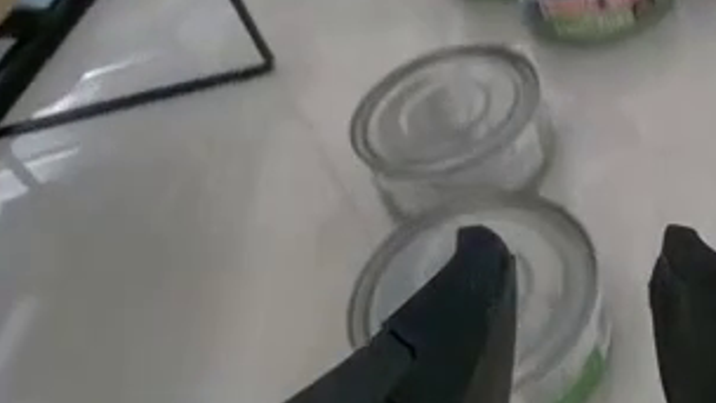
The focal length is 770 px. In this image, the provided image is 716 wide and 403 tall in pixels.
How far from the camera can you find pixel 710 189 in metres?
0.280

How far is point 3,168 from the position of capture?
0.509 m

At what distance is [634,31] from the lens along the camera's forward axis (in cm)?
36.5

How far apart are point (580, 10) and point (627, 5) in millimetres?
24

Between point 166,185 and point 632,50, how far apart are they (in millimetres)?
253

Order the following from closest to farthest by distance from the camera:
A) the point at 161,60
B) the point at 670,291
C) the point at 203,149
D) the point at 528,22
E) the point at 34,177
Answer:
the point at 670,291, the point at 528,22, the point at 203,149, the point at 34,177, the point at 161,60

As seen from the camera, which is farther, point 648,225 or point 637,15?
point 637,15

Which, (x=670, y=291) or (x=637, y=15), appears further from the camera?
(x=637, y=15)

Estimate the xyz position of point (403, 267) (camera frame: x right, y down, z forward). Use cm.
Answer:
(1.7, 2.3, 27.2)

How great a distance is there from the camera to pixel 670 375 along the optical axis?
92mm

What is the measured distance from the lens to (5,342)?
384mm

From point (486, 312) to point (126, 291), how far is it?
1.057ft

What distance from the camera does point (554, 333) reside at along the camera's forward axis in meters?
0.227

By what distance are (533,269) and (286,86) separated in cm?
24.9

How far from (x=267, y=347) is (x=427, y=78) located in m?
0.134

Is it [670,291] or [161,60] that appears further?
[161,60]

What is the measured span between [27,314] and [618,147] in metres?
0.282

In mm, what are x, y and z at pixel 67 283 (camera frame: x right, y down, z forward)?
(-135, 38, 400)

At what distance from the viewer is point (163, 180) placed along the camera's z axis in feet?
1.425

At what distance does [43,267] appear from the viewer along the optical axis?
1.370 ft

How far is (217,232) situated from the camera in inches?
15.11

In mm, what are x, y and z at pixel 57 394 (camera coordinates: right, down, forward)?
(-119, 77, 346)

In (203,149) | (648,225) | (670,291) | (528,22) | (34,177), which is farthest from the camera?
(34,177)
